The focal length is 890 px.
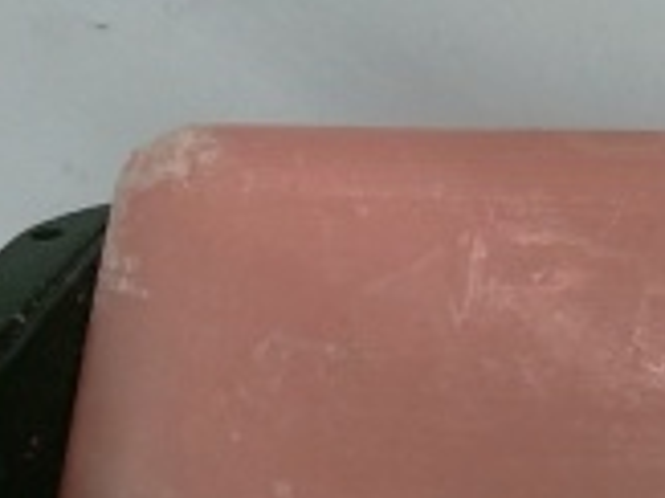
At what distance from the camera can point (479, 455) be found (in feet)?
0.205

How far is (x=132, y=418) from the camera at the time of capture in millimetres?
67

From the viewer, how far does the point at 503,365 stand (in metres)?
0.066

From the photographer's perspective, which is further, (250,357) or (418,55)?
(418,55)

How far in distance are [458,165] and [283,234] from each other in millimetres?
16

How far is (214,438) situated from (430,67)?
0.069 meters

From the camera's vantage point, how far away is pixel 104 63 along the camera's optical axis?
12.4cm

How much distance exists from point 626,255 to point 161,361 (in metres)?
0.037

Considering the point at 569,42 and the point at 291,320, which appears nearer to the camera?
the point at 291,320

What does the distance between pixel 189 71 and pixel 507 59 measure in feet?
0.141

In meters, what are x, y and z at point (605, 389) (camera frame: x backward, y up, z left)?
(-0.064, -0.010, -0.020)

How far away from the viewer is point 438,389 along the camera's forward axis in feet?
0.214

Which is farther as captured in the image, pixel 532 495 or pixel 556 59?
pixel 556 59

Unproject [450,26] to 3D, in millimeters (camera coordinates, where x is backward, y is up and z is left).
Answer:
(-121, 31, -17)

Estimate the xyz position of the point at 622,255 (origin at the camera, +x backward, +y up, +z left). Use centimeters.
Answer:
(-6.9, 0.0, -2.3)

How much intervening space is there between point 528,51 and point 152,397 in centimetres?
7.5

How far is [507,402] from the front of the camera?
64 mm

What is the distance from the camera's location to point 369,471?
0.063 metres

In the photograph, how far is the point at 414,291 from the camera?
0.069 m

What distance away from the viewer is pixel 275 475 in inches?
2.50
